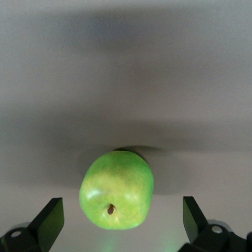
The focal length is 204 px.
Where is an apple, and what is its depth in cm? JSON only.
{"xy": [117, 189], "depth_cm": 19.3}
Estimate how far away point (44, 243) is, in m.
0.12
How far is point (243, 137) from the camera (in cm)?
20.7
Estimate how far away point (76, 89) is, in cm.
20.6
